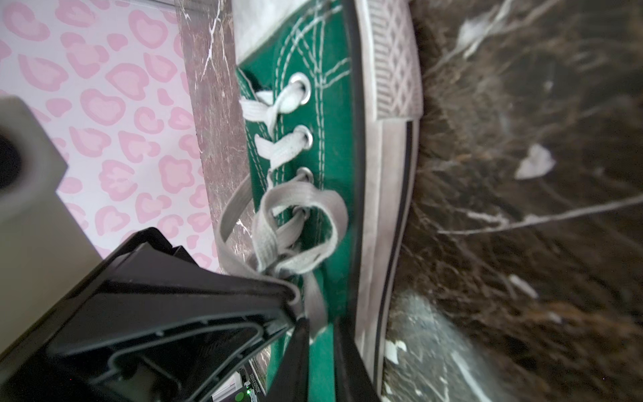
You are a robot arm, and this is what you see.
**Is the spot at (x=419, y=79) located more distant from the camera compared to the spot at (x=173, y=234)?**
no

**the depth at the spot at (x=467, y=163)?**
~0.072 meters

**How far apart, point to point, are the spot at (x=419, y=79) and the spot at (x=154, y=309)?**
~0.123 meters

